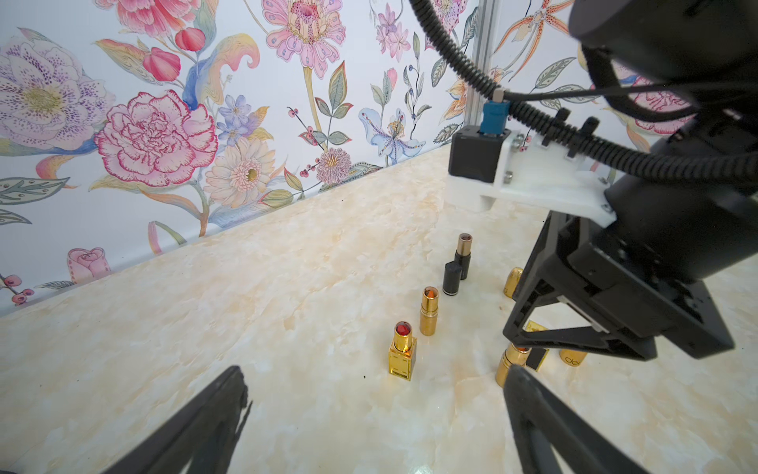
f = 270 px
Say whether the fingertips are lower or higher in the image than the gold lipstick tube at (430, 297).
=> lower
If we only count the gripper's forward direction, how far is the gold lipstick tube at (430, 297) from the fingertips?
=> 16.0cm
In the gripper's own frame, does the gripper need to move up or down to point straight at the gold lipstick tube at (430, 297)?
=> down
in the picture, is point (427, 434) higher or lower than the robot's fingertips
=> lower
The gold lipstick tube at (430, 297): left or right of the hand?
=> right
